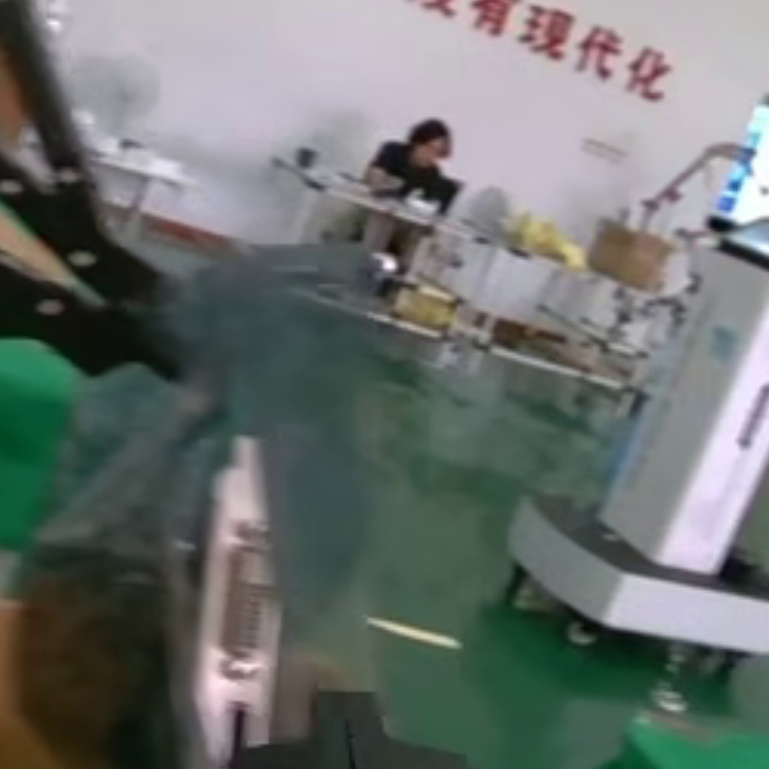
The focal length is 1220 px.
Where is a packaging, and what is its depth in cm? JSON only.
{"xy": [628, 257], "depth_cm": 632.3}
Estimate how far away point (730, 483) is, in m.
3.170
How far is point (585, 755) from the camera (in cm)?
265.9
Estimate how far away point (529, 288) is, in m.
6.606
